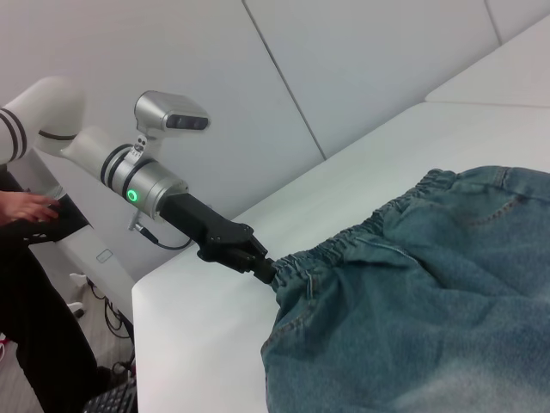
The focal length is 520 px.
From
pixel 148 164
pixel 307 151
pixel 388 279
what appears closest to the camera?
pixel 388 279

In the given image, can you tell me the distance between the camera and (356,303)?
0.48m

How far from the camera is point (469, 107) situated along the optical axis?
77.9 cm

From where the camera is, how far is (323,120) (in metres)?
0.91

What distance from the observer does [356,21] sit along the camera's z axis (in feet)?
2.83

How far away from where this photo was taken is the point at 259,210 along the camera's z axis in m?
0.87

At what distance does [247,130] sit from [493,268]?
0.53 meters

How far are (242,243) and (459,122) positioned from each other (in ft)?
1.26

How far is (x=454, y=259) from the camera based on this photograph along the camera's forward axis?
447mm

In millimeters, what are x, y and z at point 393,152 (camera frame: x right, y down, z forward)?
(169, -83, 783)

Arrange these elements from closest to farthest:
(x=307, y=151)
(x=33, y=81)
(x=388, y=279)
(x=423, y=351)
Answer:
(x=423, y=351) < (x=388, y=279) < (x=33, y=81) < (x=307, y=151)

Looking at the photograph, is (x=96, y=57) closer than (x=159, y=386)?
No

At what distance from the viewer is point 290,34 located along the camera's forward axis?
33.11 inches

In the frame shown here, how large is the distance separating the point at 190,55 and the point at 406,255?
49.5 cm

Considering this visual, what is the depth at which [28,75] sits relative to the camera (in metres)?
0.75

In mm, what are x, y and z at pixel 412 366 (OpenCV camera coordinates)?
(96, 116, 383)

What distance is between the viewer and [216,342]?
1.854 feet

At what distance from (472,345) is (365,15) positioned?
64.6 cm

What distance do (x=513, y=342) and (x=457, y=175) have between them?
22.9cm

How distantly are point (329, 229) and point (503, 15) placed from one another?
56.2 centimetres

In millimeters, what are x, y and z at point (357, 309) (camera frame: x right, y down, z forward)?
(70, 92, 473)

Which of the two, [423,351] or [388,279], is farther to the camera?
[388,279]

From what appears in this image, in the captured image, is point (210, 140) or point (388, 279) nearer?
point (388, 279)
